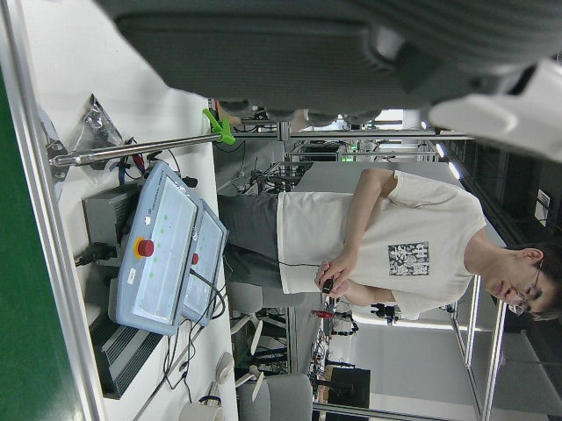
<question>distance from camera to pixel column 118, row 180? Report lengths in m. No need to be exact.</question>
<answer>0.77 m</answer>
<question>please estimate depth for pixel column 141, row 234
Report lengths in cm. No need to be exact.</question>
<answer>69 cm</answer>
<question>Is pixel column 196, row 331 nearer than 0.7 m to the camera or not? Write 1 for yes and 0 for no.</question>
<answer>0</answer>
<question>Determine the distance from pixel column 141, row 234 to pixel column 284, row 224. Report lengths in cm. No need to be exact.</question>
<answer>61 cm</answer>
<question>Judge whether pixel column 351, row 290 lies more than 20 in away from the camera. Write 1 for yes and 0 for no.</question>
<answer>1</answer>
